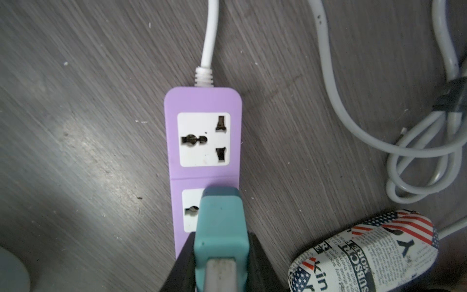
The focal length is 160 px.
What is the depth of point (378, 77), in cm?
14.1
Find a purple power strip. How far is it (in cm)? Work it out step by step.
Pixel: (185, 99)
Opposite edges: (169, 172), (239, 168)
Span in the image = √((239 - 169)² + (172 - 168)²) = 70 px
True span ≈ 4.6 cm
Distance from the camera = focal length × true span / span in the image = 160 × 4.6 / 70 = 10.5 cm
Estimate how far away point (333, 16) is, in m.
0.124
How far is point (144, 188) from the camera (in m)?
0.139
